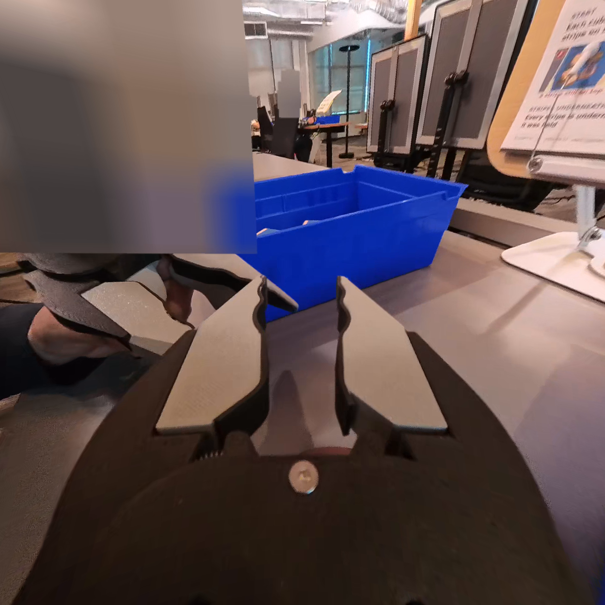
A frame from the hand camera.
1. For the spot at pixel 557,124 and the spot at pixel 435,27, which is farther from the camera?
the spot at pixel 435,27
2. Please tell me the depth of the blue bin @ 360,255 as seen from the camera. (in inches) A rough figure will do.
11 inches
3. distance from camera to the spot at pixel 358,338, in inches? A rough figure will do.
4 inches
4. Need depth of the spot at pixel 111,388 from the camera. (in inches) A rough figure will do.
9 inches
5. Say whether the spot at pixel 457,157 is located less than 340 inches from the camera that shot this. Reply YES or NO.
YES
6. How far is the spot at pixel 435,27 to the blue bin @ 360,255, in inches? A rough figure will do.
34 inches
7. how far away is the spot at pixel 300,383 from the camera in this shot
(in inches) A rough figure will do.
8 inches
